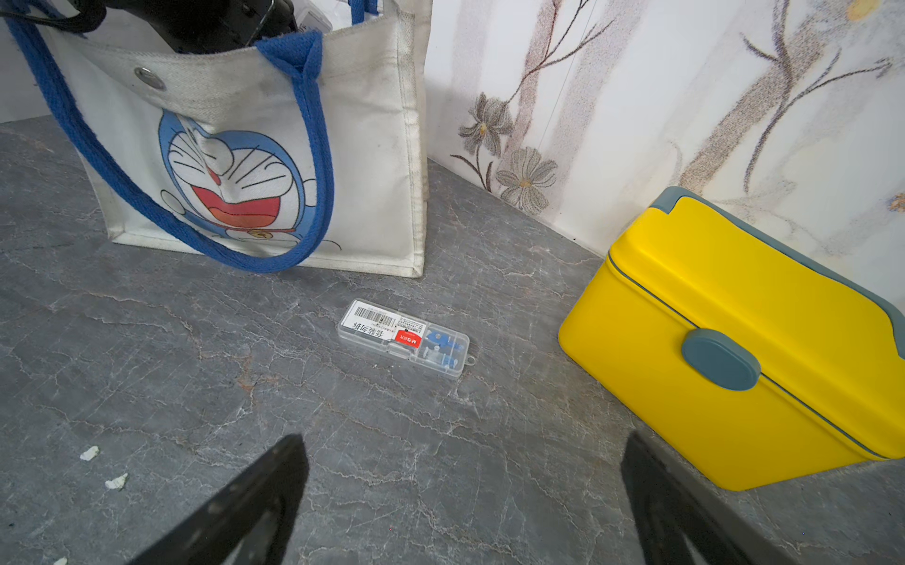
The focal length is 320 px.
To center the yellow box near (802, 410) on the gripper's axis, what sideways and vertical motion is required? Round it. In the gripper's frame, pointing the fingers straight at the yellow box near (802, 410) calls for a shift of 0.23 m to the right and 0.08 m down.
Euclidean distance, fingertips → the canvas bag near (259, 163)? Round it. Approximately 0.24 m.
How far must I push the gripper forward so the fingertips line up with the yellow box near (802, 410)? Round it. Close to 0.09 m.
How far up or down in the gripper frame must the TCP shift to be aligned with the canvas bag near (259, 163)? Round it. The up/down offset of the canvas bag near (259, 163) from the tool axis, in the gripper's frame, is 0.05 m up.
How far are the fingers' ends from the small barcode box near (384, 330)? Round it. 0.22 m, roughly.
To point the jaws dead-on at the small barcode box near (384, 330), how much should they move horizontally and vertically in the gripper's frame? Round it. It's 0.07 m to the left and 0.09 m down in the gripper's frame.
